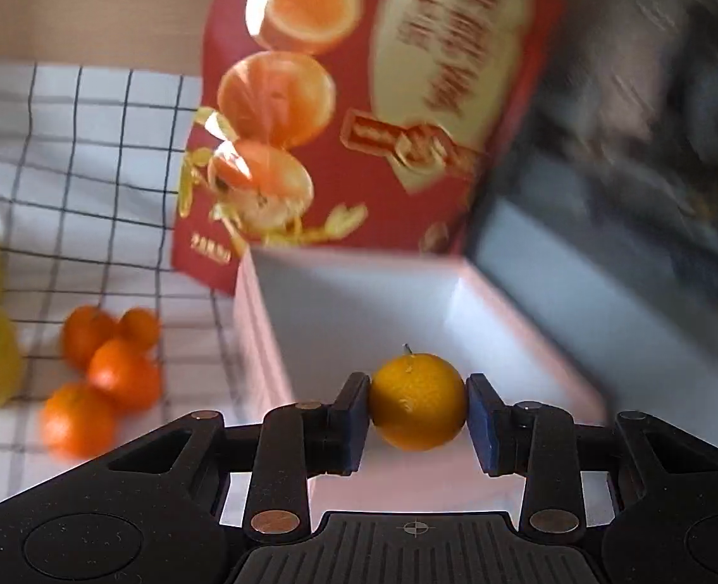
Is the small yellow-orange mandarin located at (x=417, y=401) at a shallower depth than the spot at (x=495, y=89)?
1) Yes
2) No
1

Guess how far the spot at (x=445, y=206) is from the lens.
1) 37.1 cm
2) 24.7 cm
1

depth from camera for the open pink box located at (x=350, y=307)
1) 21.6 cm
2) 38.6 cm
2

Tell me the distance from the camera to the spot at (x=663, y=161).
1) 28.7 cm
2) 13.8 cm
1

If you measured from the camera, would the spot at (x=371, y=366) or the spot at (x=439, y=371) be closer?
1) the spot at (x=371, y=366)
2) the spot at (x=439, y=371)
2

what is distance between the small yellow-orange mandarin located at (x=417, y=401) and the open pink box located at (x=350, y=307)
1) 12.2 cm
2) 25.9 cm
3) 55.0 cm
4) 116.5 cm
2

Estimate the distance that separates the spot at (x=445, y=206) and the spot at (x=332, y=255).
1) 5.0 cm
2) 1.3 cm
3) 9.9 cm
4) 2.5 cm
3

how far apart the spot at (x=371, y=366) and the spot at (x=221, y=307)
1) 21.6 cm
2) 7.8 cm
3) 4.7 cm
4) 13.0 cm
4

